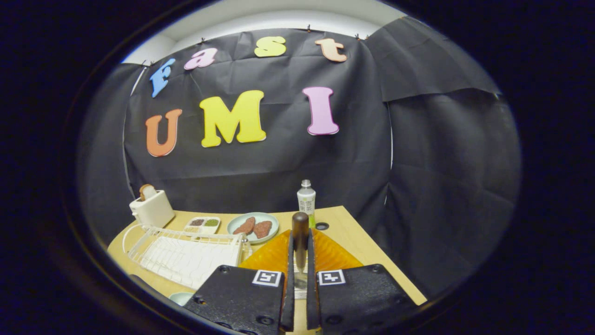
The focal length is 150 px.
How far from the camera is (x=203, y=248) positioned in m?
0.34

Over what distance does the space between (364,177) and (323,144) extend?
1.042ft

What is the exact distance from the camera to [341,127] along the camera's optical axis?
0.73m

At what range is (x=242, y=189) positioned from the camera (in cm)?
71.7

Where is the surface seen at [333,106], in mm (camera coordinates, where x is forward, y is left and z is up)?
(697, -167, 386)

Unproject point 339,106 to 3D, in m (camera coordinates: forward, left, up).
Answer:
(0.700, -0.196, 0.391)

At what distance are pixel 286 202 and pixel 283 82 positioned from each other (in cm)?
72.9

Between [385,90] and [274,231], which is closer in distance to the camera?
[274,231]

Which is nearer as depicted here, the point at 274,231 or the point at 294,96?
the point at 274,231

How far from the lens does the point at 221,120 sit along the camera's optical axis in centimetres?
63.2

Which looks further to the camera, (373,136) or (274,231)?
(373,136)

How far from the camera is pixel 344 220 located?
0.55 meters

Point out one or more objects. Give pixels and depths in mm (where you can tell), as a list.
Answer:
- spoon (300, 232)
- orange plate (325, 253)
- white dish rack (186, 253)
- wooden table (353, 232): 461 mm

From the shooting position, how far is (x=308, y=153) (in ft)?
2.41

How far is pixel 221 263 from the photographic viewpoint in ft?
0.97

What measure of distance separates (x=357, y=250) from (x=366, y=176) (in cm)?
53.5

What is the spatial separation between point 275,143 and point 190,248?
0.64m

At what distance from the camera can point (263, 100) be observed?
64.8cm
